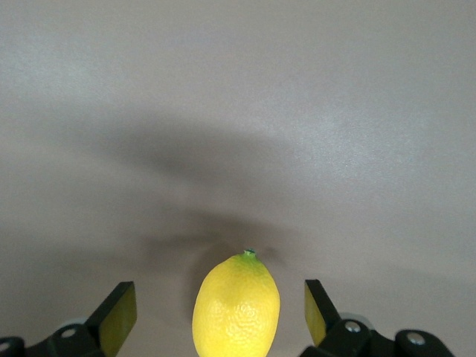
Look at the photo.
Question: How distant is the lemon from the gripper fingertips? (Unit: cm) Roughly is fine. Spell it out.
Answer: two centimetres

